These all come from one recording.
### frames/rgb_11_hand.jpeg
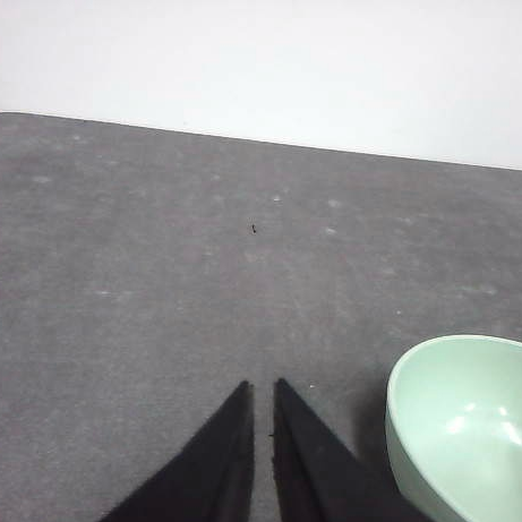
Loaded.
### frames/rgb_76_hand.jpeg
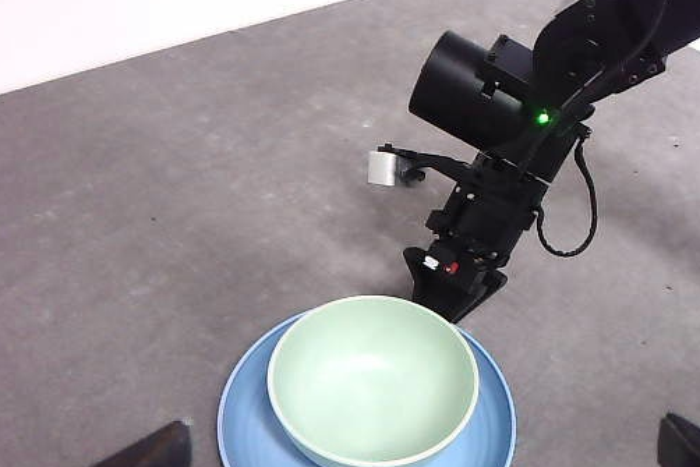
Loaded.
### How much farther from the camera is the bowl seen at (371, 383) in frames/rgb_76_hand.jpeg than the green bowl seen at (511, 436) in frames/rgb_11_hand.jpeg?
18 cm.

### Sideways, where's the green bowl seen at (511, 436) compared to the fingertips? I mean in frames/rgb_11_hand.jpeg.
14 cm to the right.

